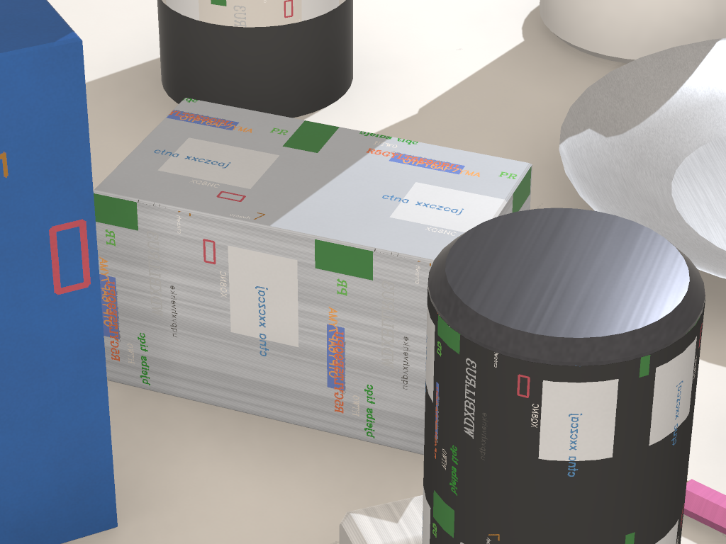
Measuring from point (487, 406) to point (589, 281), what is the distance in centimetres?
3.9

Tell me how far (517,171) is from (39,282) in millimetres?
163

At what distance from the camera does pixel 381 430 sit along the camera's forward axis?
664 mm

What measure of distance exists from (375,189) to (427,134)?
177 millimetres

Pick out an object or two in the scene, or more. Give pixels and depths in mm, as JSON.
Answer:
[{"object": "box", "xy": [286, 265], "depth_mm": 646}]

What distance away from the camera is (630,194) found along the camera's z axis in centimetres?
77.4

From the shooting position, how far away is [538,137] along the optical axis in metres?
0.833

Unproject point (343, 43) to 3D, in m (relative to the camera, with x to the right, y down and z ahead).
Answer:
(-0.008, -0.088, 0.849)

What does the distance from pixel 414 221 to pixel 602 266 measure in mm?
127

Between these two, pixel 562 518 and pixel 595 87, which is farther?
pixel 595 87

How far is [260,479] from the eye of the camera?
654 mm

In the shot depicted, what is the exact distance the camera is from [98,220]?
0.664 metres

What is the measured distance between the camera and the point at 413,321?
2.097 feet

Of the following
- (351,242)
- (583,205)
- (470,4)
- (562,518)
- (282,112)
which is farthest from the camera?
(470,4)

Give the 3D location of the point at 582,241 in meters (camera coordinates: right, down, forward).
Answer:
(0.053, -0.007, 0.535)

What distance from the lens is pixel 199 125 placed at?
69.4 centimetres

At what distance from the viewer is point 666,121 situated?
0.822 meters
